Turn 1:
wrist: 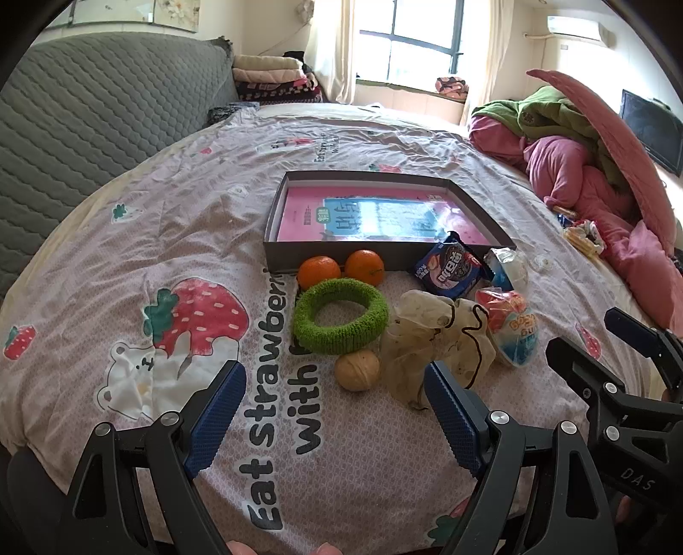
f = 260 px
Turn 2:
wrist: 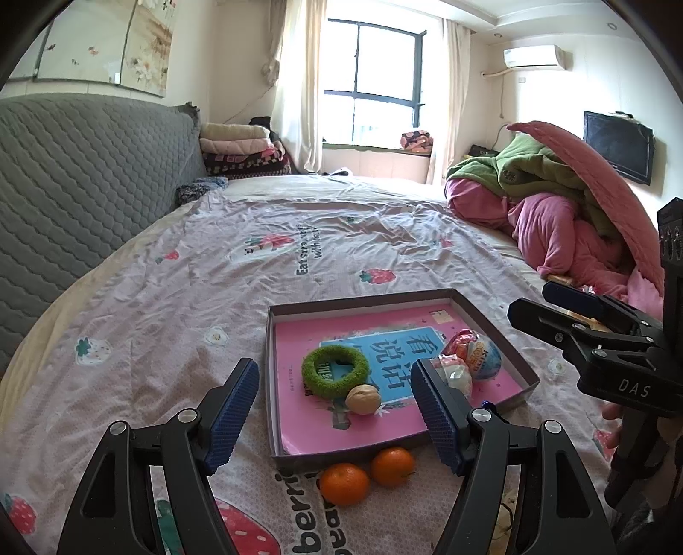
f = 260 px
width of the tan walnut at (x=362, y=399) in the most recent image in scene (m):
0.034
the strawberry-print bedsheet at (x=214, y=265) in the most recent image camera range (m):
0.494
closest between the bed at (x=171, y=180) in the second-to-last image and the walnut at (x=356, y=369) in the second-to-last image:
walnut
